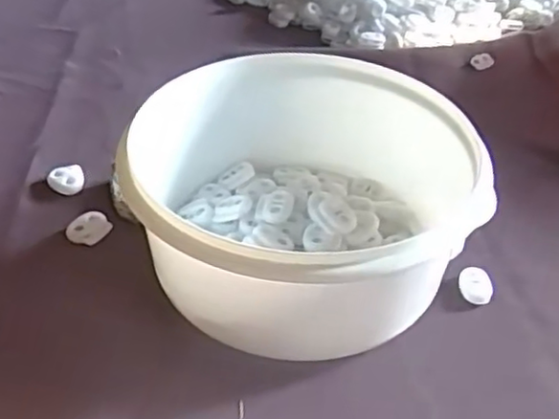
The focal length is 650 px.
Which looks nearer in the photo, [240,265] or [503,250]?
[240,265]

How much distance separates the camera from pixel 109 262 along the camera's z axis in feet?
1.122

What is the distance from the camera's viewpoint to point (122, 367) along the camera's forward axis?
0.946 ft

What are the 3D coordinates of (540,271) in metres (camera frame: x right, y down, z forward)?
(0.138, 0.033, 0.341)

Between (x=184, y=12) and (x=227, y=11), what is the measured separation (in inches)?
1.50

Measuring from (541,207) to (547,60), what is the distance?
7.60 inches

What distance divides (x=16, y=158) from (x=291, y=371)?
0.745 ft

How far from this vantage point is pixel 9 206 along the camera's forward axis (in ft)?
1.213

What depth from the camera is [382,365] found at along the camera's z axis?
0.286 m

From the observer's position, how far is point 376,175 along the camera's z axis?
0.375 meters

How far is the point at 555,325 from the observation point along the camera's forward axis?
31.4 cm

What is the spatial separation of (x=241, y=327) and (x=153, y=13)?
0.380 meters

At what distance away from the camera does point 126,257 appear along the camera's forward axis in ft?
1.130

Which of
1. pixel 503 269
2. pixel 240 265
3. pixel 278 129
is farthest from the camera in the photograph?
pixel 278 129

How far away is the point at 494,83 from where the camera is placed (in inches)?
19.27

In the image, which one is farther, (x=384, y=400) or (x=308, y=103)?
(x=308, y=103)

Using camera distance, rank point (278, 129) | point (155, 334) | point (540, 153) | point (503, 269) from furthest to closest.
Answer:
point (540, 153) → point (278, 129) → point (503, 269) → point (155, 334)

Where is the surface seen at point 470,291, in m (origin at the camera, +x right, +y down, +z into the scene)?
(0.094, 0.040, 0.321)

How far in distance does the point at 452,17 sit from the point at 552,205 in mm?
226

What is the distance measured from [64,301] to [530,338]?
0.736ft

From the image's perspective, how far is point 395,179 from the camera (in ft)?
1.218

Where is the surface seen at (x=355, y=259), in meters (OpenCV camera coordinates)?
(0.028, 0.018, 0.238)

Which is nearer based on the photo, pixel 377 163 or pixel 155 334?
pixel 155 334
